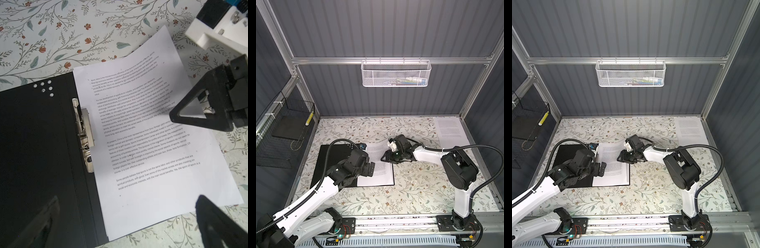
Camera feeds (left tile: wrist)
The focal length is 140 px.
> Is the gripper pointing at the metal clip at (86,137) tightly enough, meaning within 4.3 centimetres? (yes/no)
no
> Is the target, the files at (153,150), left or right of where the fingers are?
right
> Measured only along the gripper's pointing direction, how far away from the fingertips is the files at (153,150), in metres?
0.145 metres
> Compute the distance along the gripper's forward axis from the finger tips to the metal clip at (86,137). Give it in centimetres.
15.8 centimetres
